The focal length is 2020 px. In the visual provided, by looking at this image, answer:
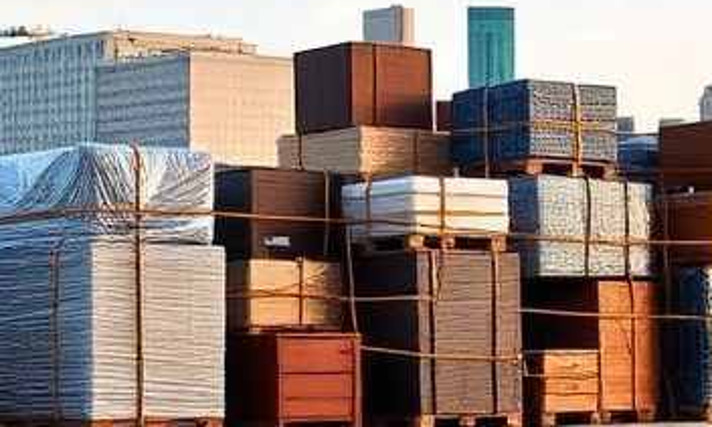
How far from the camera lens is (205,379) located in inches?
576

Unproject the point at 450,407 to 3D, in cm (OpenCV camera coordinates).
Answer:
(74, 153, 1603)

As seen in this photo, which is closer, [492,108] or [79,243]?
[79,243]

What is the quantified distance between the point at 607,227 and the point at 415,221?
2.20 metres

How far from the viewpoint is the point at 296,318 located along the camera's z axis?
1556 centimetres

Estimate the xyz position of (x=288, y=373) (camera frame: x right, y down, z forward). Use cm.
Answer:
(-50, 119, 1504)

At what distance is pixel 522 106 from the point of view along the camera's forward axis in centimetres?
1710

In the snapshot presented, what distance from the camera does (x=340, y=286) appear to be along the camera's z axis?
15950 mm

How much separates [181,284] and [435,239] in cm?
253

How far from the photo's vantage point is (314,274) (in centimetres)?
1574

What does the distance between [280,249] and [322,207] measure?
24.2 inches

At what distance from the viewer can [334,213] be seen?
16407 millimetres

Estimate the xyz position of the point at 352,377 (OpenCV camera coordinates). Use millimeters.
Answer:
(-24, 1246, 15409)

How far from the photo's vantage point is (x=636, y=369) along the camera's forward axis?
1748cm

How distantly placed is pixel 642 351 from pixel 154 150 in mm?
5098

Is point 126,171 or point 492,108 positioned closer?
point 126,171

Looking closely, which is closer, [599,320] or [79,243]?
[79,243]

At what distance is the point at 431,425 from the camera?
15.9 meters

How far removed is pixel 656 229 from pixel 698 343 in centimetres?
110

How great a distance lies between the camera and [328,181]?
646 inches

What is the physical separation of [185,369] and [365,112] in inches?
138
